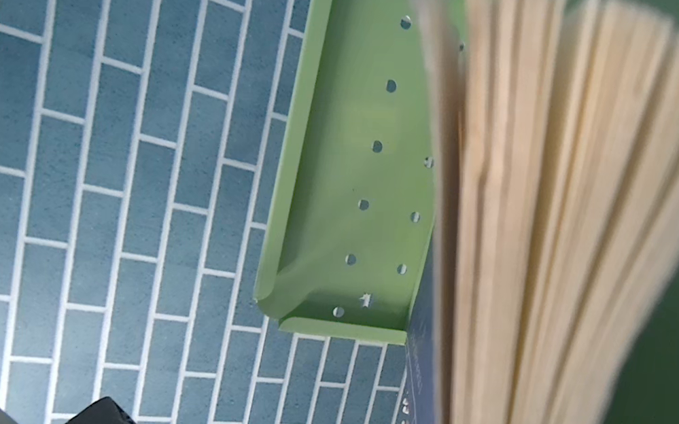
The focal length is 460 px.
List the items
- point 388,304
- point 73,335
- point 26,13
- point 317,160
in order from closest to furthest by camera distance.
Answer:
point 317,160
point 388,304
point 26,13
point 73,335

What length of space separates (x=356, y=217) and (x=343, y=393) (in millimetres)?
471

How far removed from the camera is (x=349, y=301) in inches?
10.70

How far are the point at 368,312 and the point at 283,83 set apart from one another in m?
0.384

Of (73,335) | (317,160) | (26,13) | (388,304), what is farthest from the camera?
(73,335)

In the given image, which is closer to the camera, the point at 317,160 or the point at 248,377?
the point at 317,160

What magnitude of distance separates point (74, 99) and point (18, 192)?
105 millimetres

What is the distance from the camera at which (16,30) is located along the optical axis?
56.4 cm

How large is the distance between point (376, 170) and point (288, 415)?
1.645 ft

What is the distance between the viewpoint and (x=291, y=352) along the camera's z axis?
64.7cm

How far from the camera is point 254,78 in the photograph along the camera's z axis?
23.30 inches

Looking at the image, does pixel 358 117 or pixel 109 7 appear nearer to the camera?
pixel 358 117

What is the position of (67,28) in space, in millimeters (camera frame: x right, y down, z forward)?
(-252, -166, 567)

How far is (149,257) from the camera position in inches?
23.89

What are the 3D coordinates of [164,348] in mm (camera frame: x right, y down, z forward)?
(-200, 158, 625)

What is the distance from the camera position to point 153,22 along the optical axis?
57.4 cm

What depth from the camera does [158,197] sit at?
599 mm

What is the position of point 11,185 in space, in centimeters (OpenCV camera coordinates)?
(-31.4, -2.0, 58.1)

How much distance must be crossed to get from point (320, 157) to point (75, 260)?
1.463 feet

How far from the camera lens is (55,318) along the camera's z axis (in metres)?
0.605

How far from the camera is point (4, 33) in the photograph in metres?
0.562

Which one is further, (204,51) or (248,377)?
(248,377)

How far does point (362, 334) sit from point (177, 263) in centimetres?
39.8
